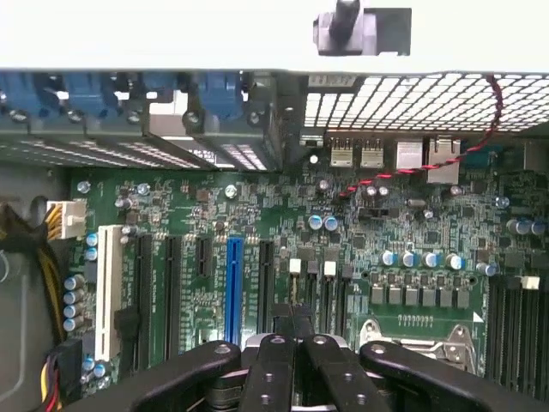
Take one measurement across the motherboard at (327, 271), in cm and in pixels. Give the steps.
Actual span ≈ 30.3 cm
Edges: (70, 269), (542, 273)
Span in the image = √((542 − 70)² + (273 − 269)²) = 472 px
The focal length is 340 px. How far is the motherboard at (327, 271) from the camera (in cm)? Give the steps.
Depth = focal length × actual span / span in the image = 340 × 30.3 / 472 = 21.8 cm
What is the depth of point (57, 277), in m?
0.218
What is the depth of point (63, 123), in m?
0.114
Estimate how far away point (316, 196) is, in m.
0.218
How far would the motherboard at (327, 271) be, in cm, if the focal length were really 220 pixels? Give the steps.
Depth = focal length × actual span / span in the image = 220 × 30.3 / 472 = 14.1 cm
